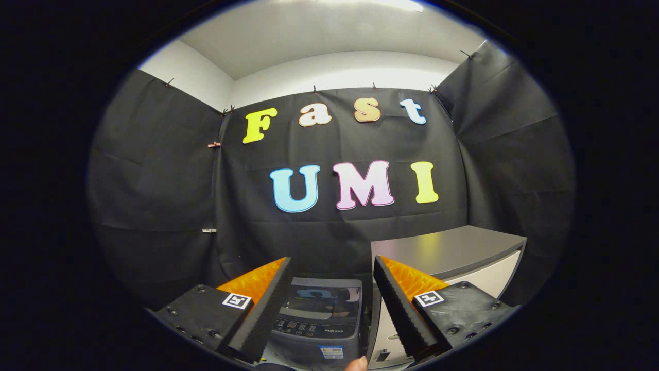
Seen from the camera, the spot at pixel column 382, row 89 lies further off than the spot at pixel column 387, row 234 by about 16 centimeters.
Seen from the camera, the spot at pixel column 383, row 129 lies further off than the washer at pixel column 318, row 315 by about 71 centimeters.
Looking through the camera, the spot at pixel column 250, row 226 is about 97 centimeters away.
The camera is separated from the spot at pixel column 443, row 174 by 93 centimeters.
In the real scene, the spot at pixel column 383, row 129 and the washer at pixel column 318, row 315 are separated by 116 centimeters, point to point.
